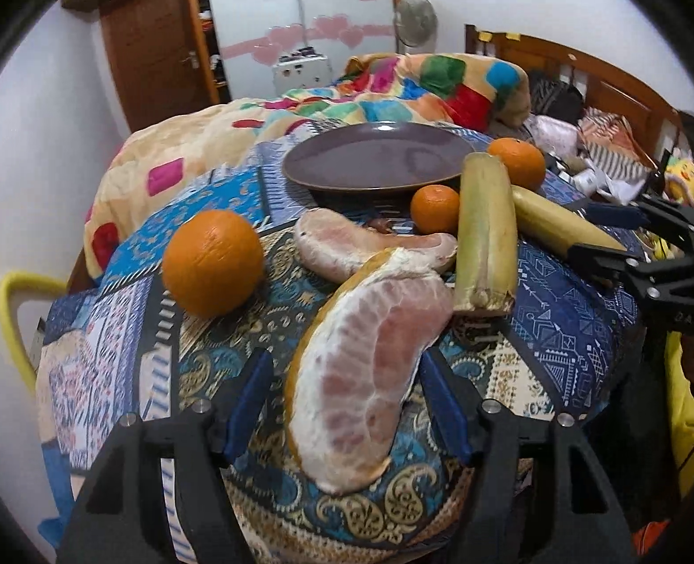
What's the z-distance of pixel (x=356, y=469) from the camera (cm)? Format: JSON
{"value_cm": 8.3}

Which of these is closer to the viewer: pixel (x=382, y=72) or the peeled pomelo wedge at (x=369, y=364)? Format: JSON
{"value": "peeled pomelo wedge at (x=369, y=364)"}

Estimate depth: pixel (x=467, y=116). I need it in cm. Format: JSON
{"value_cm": 53.8}

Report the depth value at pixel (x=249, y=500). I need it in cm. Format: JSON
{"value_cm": 8.1}

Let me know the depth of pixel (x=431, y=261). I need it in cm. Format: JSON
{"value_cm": 14.2}

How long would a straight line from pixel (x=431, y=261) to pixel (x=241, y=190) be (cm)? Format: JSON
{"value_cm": 21.8}

